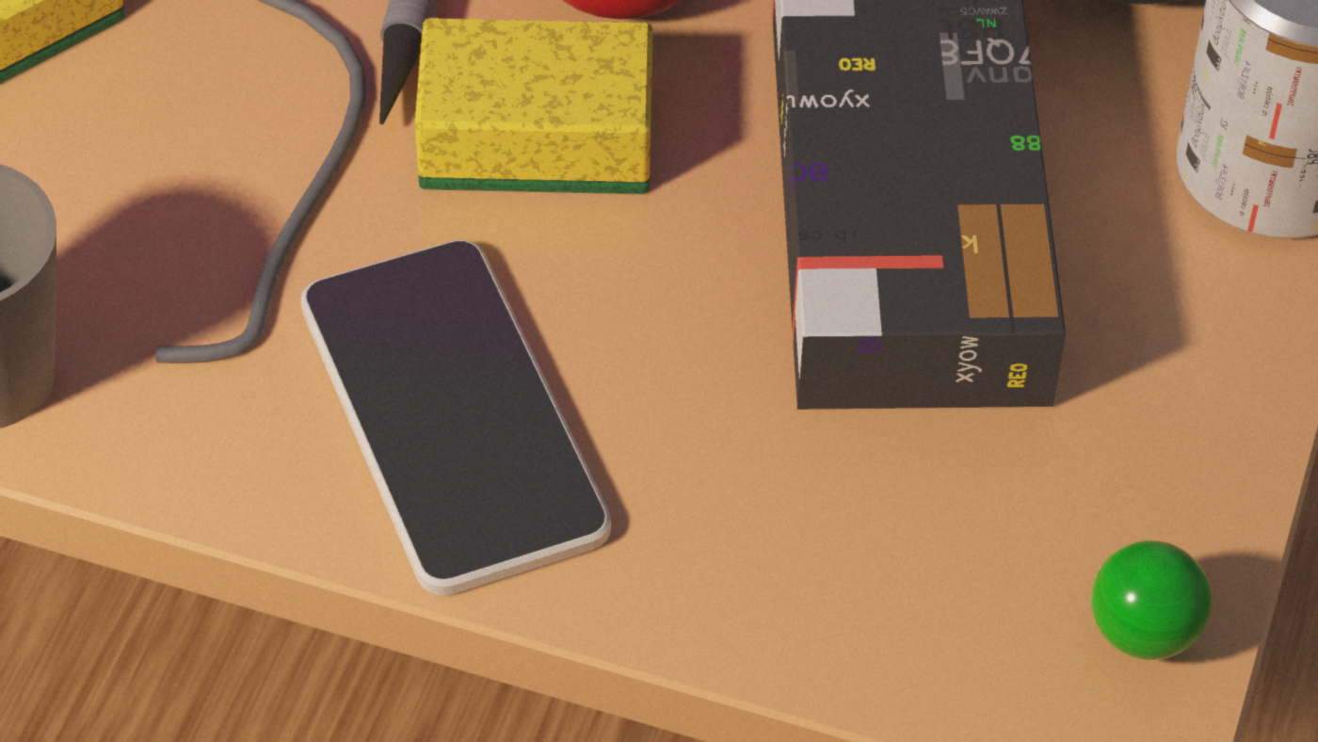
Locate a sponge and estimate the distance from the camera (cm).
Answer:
(535,106), 123.8 cm

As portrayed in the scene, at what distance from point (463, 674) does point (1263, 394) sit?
792 mm

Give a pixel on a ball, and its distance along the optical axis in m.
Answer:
(1150, 600), 1.107 m

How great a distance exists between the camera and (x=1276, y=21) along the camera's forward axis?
3.840 ft

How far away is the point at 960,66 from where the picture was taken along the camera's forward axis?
1.246m

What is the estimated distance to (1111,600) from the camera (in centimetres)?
111.3

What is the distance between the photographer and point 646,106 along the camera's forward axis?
124.0 cm

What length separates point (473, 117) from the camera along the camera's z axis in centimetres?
123.5

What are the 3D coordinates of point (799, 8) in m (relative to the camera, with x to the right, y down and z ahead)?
(0.053, -0.135, 1.263)

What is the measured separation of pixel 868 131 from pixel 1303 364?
177mm

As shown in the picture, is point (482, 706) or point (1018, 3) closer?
point (1018, 3)

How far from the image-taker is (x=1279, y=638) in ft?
6.342

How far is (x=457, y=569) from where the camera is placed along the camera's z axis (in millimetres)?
1144

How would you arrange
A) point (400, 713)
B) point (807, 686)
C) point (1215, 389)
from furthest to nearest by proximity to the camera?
point (400, 713)
point (1215, 389)
point (807, 686)

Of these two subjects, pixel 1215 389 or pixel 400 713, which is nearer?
pixel 1215 389

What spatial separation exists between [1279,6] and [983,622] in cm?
23.8

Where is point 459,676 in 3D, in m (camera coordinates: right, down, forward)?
(-0.112, 0.172, 1.909)

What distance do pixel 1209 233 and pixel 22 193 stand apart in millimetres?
432

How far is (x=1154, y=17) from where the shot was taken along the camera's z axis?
1323 millimetres
